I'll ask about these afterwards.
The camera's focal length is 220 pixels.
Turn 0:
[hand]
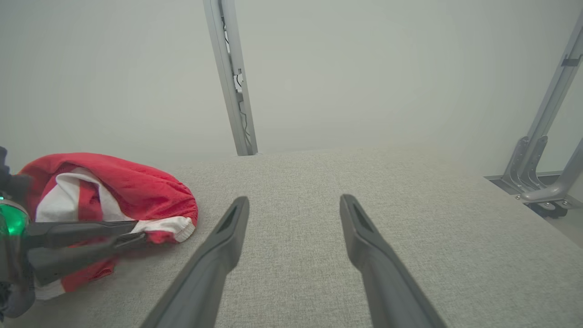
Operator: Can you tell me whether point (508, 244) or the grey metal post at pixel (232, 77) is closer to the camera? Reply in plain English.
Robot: In the depth comparison of point (508, 244) and the grey metal post at pixel (232, 77), the closer one is point (508, 244).
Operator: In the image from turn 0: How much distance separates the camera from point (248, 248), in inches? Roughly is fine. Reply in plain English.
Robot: The depth of point (248, 248) is 9 inches.
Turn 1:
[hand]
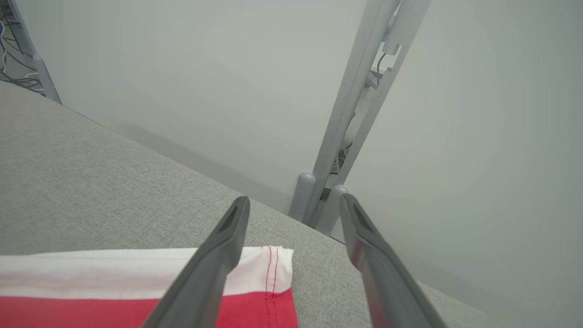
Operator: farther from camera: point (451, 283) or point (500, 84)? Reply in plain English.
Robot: Between point (451, 283) and point (500, 84), the object deeper in the scene is point (451, 283).
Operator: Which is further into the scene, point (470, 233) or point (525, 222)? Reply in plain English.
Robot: Of point (470, 233) and point (525, 222), the more distant from the viewpoint is point (470, 233).
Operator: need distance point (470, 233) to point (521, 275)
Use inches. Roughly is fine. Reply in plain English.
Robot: The distance from point (470, 233) to point (521, 275) is 5 inches.
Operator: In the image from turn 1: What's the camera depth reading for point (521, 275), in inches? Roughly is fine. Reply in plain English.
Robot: In camera coordinates, point (521, 275) has a depth of 15 inches.
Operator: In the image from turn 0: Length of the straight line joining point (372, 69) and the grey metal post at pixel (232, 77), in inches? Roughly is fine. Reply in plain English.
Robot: The vector from point (372, 69) to the grey metal post at pixel (232, 77) has a length of 16 inches.
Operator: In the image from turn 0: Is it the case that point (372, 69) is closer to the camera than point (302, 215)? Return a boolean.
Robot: false
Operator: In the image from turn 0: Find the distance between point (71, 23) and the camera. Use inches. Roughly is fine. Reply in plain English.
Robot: The camera is separated from point (71, 23) by 21 inches.
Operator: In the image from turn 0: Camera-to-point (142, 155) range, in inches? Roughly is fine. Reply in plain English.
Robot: From the look of it, point (142, 155) is 29 inches from the camera.
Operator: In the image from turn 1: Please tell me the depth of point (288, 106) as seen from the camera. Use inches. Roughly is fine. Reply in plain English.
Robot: The estimated depth of point (288, 106) from the camera is 17 inches.
